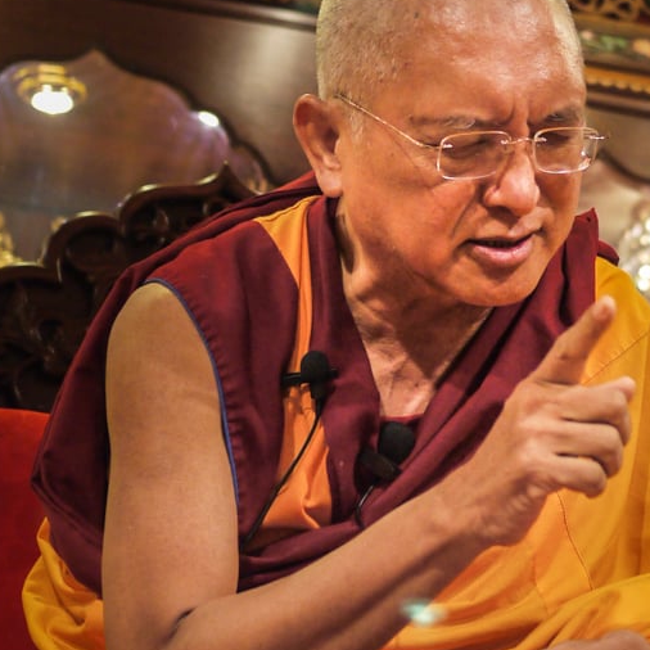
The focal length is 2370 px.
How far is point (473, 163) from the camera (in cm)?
128.9
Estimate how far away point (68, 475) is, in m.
1.335
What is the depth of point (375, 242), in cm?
135.5
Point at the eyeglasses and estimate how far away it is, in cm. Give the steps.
Position in the image: (500, 149)
Edge pixels: (335, 96), (595, 154)
Apparent span = sqrt((595 - 335)^2 + (154 - 96)^2) = 266 px
Actual span ≈ 14.5 cm
Depth = focal length * actual span / apparent span = 2370 * 14.5 / 266 = 129.2 cm
